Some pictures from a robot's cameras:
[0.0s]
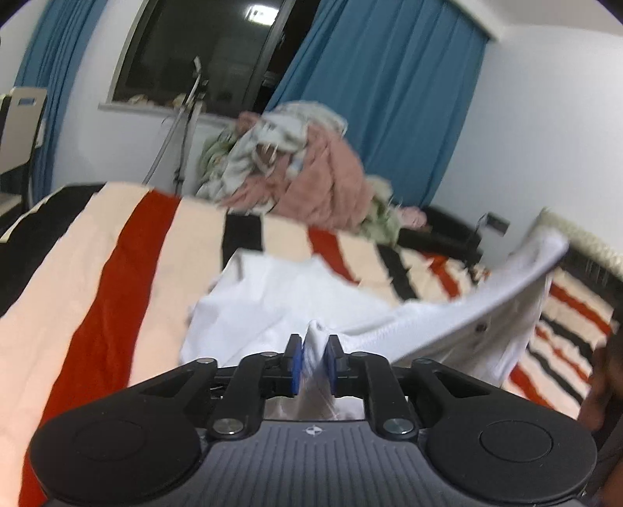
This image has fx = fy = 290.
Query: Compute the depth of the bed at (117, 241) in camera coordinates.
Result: I'd say 1.3 ft.
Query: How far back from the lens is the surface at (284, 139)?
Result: That's 3.9 ft.
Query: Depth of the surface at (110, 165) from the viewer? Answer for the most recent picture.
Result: 4.3 ft from the camera.
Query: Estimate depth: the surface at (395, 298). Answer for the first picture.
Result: I'd estimate 2.1 ft.
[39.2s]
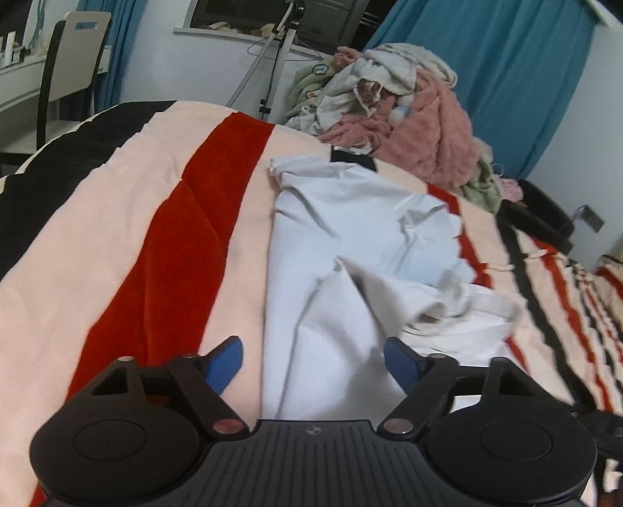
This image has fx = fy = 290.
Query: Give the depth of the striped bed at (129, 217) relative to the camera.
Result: Somewhere near 0.7 ft.
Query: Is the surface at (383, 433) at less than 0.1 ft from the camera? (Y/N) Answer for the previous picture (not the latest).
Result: N
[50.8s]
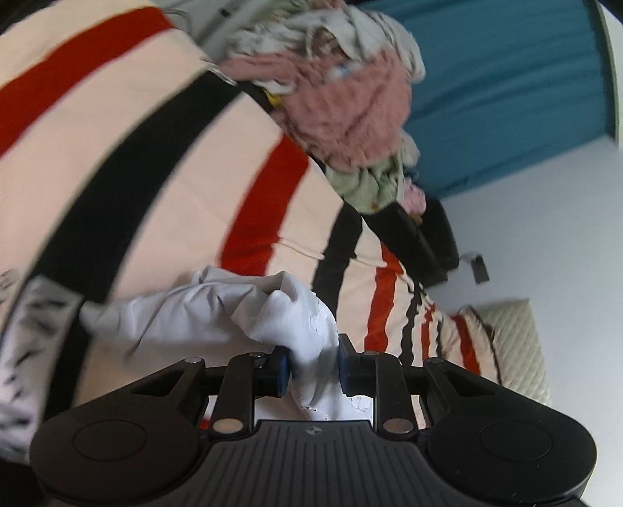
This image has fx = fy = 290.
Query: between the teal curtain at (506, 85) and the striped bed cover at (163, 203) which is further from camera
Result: That's the teal curtain.
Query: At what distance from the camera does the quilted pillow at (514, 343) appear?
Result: 3.6 ft.
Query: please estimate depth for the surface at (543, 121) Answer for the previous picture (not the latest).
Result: That's 4.3 ft.
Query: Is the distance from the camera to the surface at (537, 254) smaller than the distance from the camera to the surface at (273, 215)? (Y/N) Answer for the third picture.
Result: N
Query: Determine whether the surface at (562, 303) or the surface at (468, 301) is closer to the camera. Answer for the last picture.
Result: That would be the surface at (562, 303).
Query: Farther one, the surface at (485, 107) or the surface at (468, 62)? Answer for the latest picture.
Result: It's the surface at (485, 107).
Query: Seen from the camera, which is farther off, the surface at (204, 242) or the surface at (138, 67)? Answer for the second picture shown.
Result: The surface at (138, 67), I'd say.
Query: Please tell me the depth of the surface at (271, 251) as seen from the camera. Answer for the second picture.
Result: Somewhere near 0.8 ft.
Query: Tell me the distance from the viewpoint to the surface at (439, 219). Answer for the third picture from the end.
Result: The surface at (439, 219) sits about 6.2 ft away.
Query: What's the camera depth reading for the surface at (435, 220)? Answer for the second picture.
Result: About 1.3 ft.
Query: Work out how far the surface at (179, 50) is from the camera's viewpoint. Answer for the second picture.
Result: I'd say 3.5 ft.
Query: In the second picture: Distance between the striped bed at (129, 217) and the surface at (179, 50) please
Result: Roughly 5.0 ft.
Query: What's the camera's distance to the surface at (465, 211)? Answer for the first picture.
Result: It's 6.0 ft away.
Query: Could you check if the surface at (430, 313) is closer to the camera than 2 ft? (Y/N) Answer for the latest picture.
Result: N
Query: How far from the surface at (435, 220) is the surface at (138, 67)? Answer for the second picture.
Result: Around 5.6 ft, point to point.
